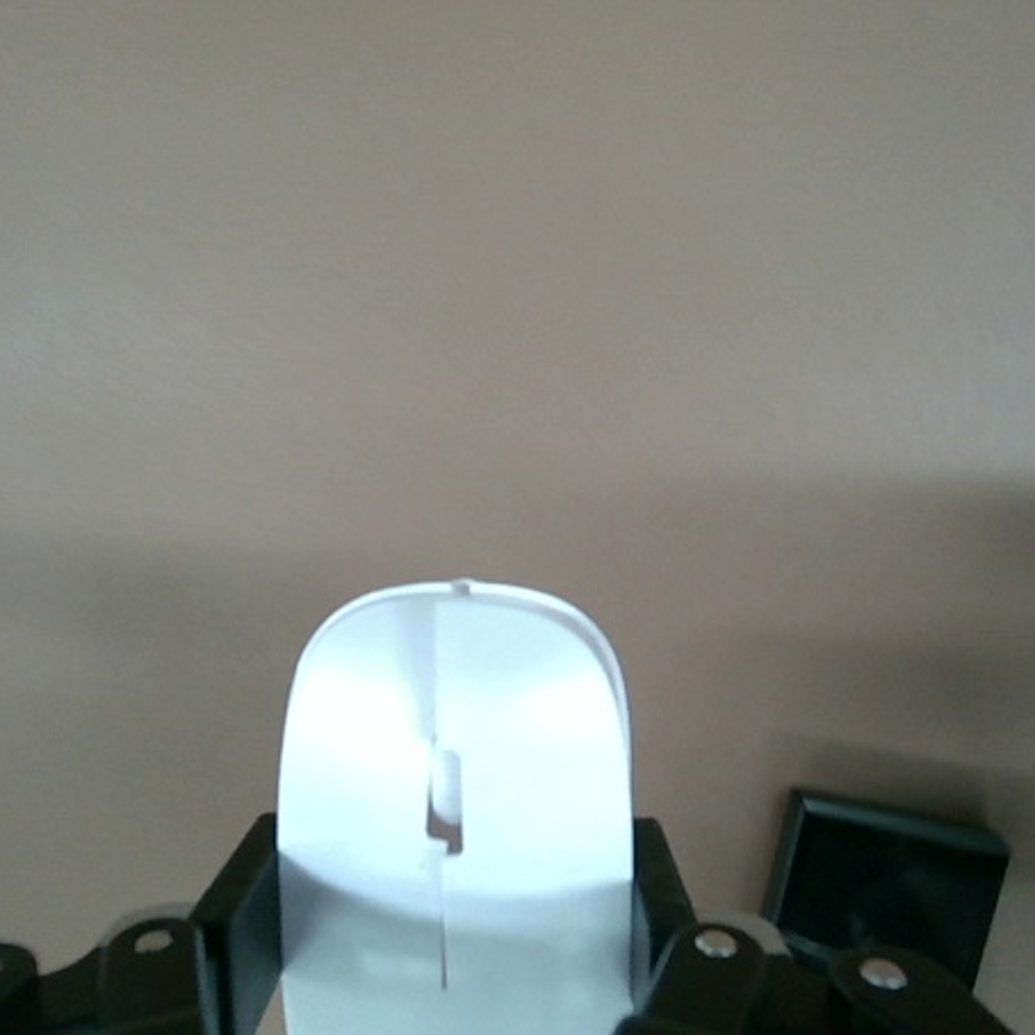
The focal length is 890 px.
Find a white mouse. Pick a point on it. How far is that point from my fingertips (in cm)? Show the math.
Where the fingertips would meet: pixel (457, 891), depth ≈ 16.4 cm
White mouse: pixel (457, 787), depth ≈ 13.3 cm
Forward = object depth - fingertip depth = 13.3 - 16.4 = -3.1 cm
Right of the fingertips ≈ 0.2 cm
Down from the fingertips ≈ -2.7 cm
Distance = √(forward² + right² + down²) = √((-3.1)² + 0.2² + (-2.7)²) = 4.1 cm
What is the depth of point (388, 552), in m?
0.317
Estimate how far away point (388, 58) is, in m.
0.305
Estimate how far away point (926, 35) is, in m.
0.291
